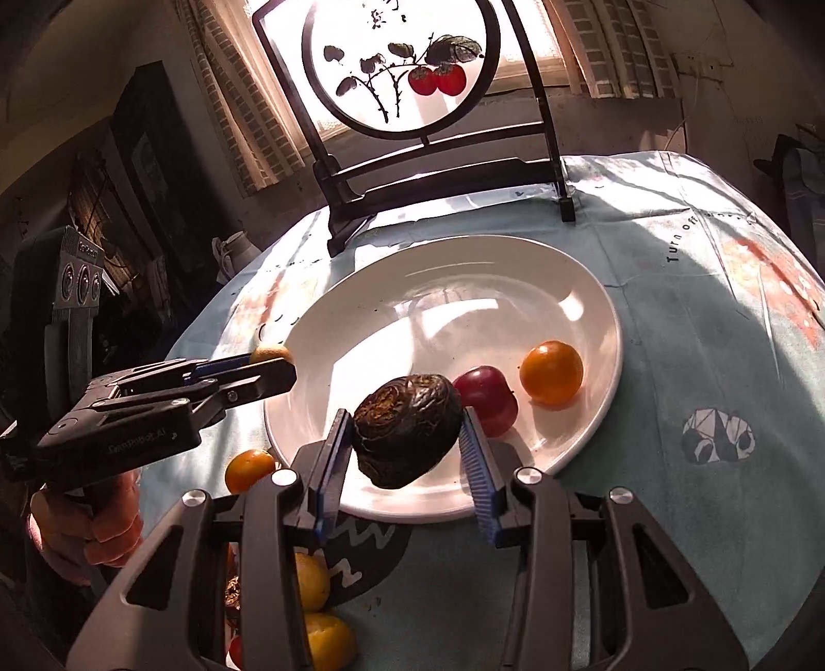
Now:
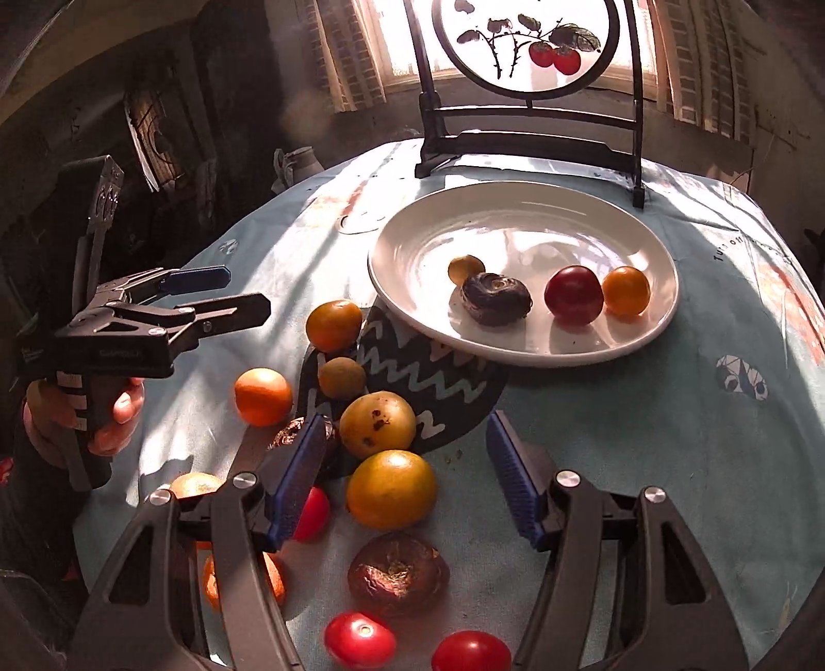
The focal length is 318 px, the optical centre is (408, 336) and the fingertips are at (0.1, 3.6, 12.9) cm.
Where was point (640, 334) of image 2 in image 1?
[579, 426]
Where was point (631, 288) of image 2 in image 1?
[556, 372]
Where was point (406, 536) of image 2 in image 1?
out of view
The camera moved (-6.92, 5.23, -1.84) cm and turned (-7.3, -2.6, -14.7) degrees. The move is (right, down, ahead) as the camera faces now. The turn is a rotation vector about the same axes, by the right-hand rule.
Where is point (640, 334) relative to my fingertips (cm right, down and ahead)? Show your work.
Match in image 1: (579, 426)
Lens distortion: too large to triangulate
Depth by eye ≈ 16.8 cm
Right of the camera ≈ 15.2 cm
Down from the camera ≈ -0.2 cm
From the fingertips = (right, down, depth) − fingertips = (15.2, -0.2, 16.8) − (0.1, 3.6, 12.9) = (15.1, -3.8, 3.9) cm
Would closing now pinch that exact spot? no
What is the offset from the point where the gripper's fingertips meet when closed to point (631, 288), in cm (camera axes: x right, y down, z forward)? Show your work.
Match in image 1: (556, 372)
Lens distortion: too large to triangulate
Depth by eye ≈ 17.1 cm
Right of the camera ≈ 14.8 cm
Down from the camera ≈ -3.2 cm
From the fingertips = (right, down, depth) − fingertips = (14.8, -3.2, 17.1) − (0.1, 3.6, 12.9) = (14.7, -6.8, 4.2) cm
Would closing now pinch that exact spot? no
